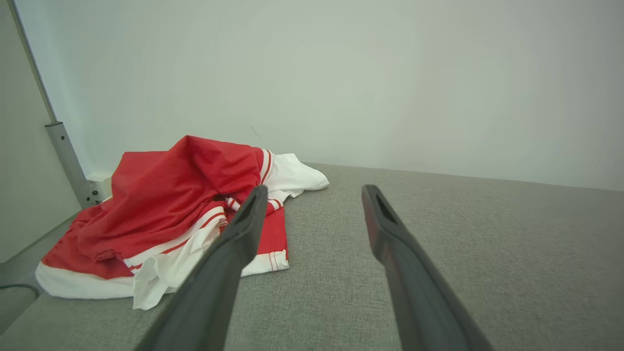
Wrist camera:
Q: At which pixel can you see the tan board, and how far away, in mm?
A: I don't see any tan board in this image.
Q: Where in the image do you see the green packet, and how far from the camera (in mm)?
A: I can't find the green packet in this picture.
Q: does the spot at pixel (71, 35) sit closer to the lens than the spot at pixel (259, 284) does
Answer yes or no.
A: No
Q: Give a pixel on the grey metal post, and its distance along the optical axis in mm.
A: (63, 156), 671 mm
